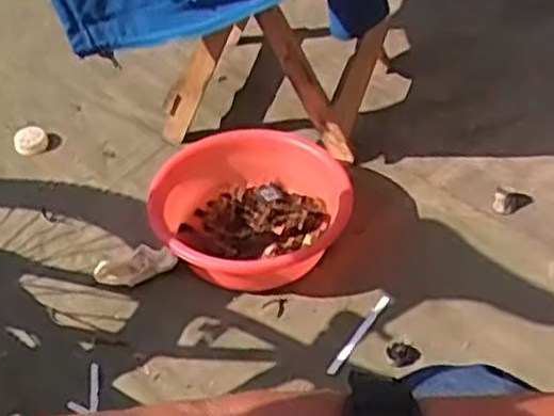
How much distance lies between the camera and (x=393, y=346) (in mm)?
956

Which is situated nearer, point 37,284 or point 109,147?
point 37,284

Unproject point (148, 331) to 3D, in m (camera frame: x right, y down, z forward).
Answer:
(-0.162, 0.155, 0.984)

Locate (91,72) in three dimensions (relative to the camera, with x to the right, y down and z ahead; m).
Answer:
(-0.320, -0.234, 1.341)

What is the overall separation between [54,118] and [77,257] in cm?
29.4

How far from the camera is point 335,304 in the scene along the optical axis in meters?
1.01

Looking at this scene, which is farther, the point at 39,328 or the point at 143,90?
the point at 143,90

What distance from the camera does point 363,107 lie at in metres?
1.27

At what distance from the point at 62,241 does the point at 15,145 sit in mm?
225

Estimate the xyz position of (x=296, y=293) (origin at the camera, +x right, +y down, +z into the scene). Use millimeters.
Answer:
(26, 112, 1027)

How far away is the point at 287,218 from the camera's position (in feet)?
3.51

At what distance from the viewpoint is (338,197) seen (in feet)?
3.48

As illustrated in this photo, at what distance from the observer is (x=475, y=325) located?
0.99 metres

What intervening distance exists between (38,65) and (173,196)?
1.377 ft

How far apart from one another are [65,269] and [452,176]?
22.65 inches

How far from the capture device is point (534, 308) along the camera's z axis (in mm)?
1014

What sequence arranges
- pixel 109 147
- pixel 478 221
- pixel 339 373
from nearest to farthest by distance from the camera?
1. pixel 339 373
2. pixel 478 221
3. pixel 109 147

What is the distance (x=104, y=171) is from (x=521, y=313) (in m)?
0.64

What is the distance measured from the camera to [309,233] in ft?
3.60

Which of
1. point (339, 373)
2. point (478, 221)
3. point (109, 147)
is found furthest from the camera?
point (109, 147)

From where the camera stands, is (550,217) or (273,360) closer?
(273,360)

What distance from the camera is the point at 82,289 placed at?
3.339 ft

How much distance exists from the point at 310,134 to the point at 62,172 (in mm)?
386
